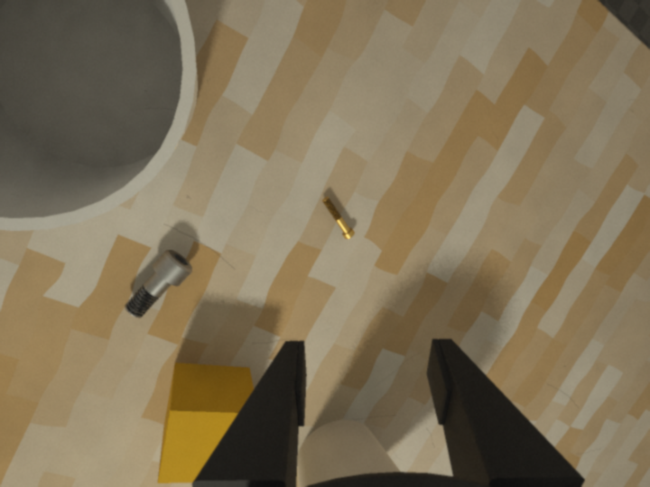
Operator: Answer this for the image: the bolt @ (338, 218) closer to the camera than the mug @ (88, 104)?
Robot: No
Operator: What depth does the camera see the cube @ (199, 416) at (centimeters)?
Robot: Roughly 19.7 centimeters.
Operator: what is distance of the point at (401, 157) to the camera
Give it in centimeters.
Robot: 22.9 centimeters, roughly.
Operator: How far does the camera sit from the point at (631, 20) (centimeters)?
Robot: Roughly 122.0 centimeters from the viewpoint.
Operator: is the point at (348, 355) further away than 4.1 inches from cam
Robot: Yes
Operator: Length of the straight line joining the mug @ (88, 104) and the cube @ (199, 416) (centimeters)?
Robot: Best guess: 14.1 centimeters.
